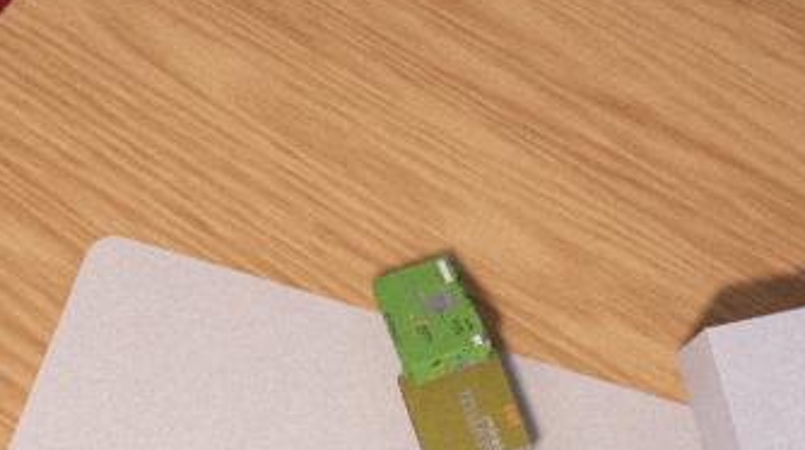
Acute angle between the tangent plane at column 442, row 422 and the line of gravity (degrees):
90
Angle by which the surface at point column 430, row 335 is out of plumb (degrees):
61
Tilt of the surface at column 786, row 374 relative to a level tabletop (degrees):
0
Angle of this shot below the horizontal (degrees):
74
